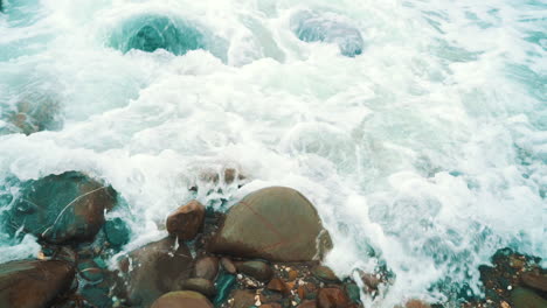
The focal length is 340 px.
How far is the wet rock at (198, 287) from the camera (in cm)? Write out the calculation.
Opposite edges: (182, 282), (215, 292)
Actual size: about 31.1 cm
Size in pixels = sqrt((215 - 182)^2 + (292 - 282)^2) = 34 px
Depth = focal length * actual size / size in pixels = 340 * 31.1 / 34 = 311.0 cm
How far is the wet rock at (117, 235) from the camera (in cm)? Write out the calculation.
Opposite edges: (108, 219), (123, 245)
Actual size: about 30.3 cm
Size in pixels = sqrt((123 - 108)^2 + (245 - 219)^2) = 30 px
Depth = focal length * actual size / size in pixels = 340 * 30.3 / 30 = 343.4 cm
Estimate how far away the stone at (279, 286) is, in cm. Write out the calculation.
Opposite edges: (267, 284), (289, 289)
Actual size: about 21.0 cm
Size in pixels = sqrt((289 - 267)^2 + (289 - 284)^2) = 23 px
Depth = focal length * actual size / size in pixels = 340 * 21.0 / 23 = 310.4 cm
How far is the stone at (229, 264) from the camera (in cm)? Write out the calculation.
Opposite edges: (222, 257), (235, 273)
Actual size: about 19.8 cm
Size in pixels = sqrt((235 - 222)^2 + (273 - 257)^2) = 21 px
Depth = focal length * actual size / size in pixels = 340 * 19.8 / 21 = 320.6 cm
